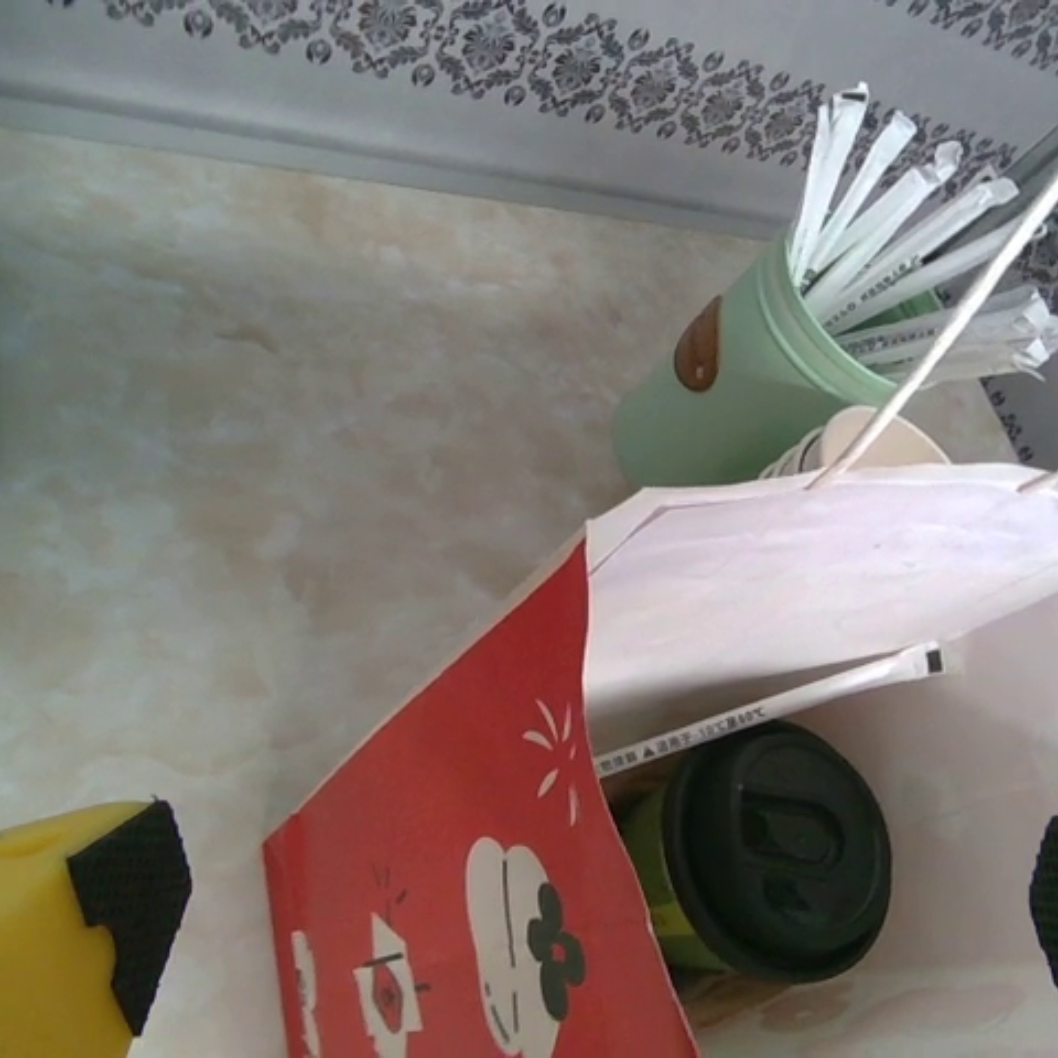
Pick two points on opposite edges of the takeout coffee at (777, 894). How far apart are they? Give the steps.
Actual span ≈ 8.1 cm
Edges: (722, 740), (809, 983)
Apparent span = √((809 - 722)² + (983 - 740)²) = 258 px
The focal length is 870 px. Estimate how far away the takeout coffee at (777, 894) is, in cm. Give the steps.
Distance from the camera = focal length × actual span / apparent span = 870 × 8.1 / 258 = 27.3 cm
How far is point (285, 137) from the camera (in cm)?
49.1
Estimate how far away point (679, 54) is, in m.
0.540
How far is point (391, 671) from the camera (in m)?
0.382
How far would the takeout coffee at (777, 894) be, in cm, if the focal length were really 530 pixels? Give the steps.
Distance from the camera = focal length × actual span / apparent span = 530 × 8.1 / 258 = 16.6 cm
